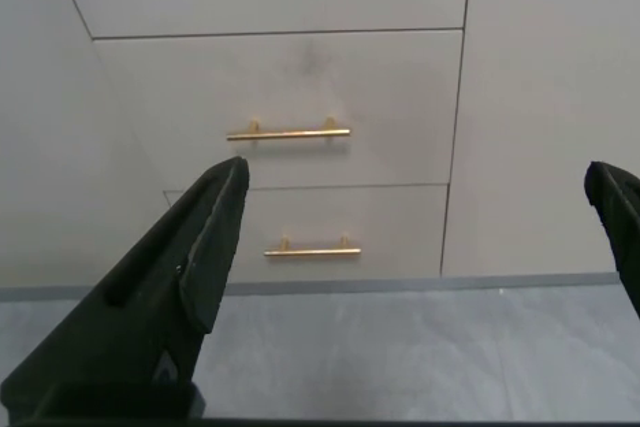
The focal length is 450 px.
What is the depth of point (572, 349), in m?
0.80
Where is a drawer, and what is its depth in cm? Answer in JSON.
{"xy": [372, 80], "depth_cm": 54.8}
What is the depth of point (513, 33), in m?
0.51
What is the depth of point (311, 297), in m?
0.87
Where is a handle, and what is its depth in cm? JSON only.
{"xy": [342, 251], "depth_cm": 73.2}
